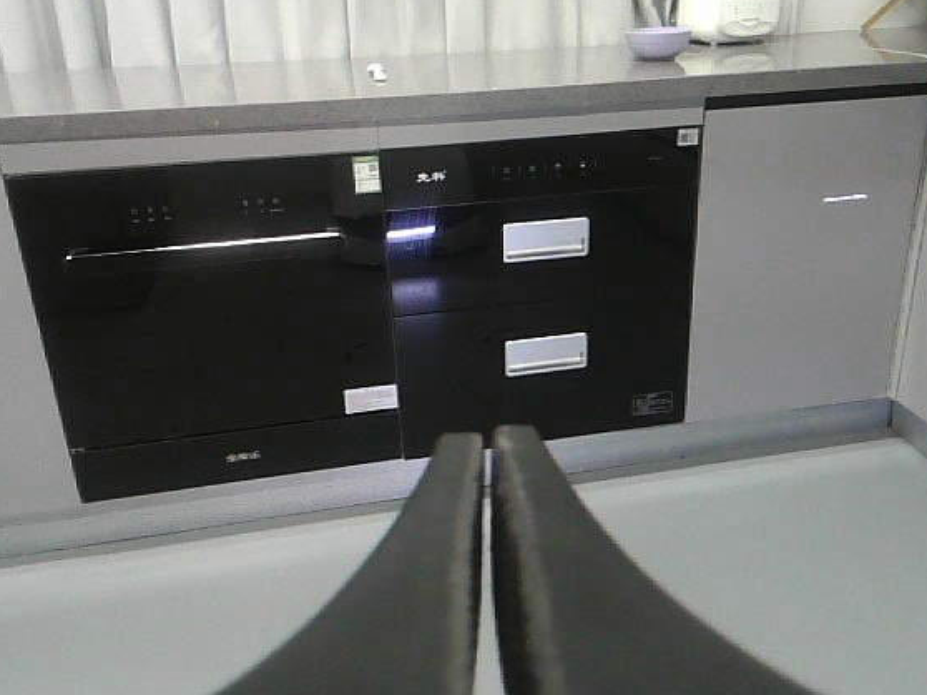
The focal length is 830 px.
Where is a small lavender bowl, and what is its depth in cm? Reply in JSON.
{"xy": [658, 40], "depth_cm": 162.9}
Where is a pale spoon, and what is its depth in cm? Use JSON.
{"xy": [376, 72], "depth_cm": 160.5}
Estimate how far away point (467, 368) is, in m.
1.598
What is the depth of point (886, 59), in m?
1.582
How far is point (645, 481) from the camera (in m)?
1.730
